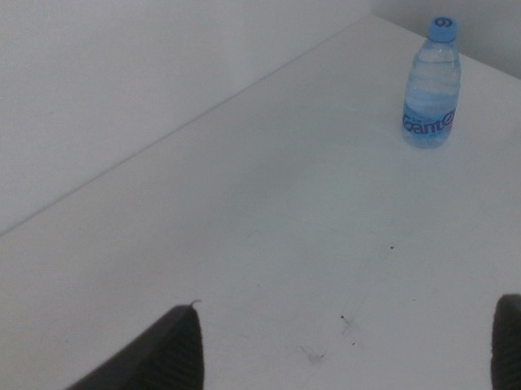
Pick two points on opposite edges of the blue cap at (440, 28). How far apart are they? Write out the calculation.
Actual size ≈ 3.1 cm
Opposite edges: (428, 27), (456, 30)
Size in the image = √((456 − 428)² + (30 − 27)²) = 28 px
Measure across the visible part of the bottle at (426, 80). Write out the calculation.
Actual size ≈ 6.2 cm
Opposite edges: (409, 77), (460, 87)
Size in the image = √((460 − 409)² + (87 − 77)²) = 52 px
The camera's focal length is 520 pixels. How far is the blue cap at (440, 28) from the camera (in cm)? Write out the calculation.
Depth = focal length × actual size ÷ size in the image = 520 × 3.1 ÷ 28 = 57.6 cm
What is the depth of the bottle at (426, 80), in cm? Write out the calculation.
Depth = focal length × actual size ÷ size in the image = 520 × 6.2 ÷ 52 = 62.0 cm
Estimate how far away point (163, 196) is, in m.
0.636
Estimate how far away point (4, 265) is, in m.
0.575
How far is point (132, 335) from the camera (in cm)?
51.8
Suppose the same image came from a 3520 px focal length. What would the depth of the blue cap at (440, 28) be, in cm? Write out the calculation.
Depth = focal length × actual size ÷ size in the image = 3520 × 3.1 ÷ 28 = 389.7 cm
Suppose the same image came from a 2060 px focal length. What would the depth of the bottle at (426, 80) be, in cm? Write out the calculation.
Depth = focal length × actual size ÷ size in the image = 2060 × 6.2 ÷ 52 = 245.6 cm
